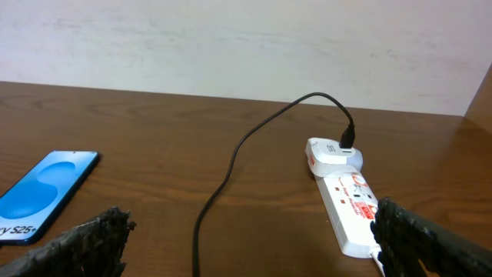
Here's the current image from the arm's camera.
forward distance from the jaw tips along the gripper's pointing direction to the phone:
16.1 centimetres
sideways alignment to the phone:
24.8 centimetres to the left
